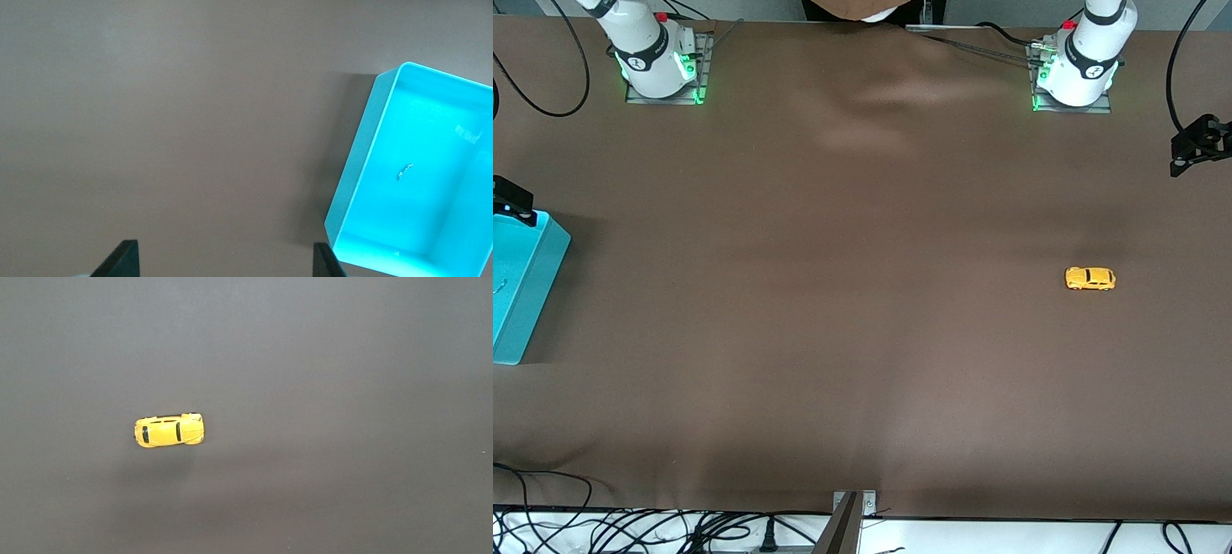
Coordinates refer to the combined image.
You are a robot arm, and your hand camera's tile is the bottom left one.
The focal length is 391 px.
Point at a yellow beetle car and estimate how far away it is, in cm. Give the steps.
Pixel: (170, 431)
Opposite edges: (133, 433), (204, 428)
Span in the image = sqrt((204 - 133)**2 + (433 - 428)**2) = 71 px
Real span ~ 10.7 cm
Depth = focal length * real span / span in the image = 391 * 10.7 / 71 = 58.9 cm
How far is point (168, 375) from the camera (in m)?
0.60
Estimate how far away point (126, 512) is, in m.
0.64
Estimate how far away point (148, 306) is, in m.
0.58
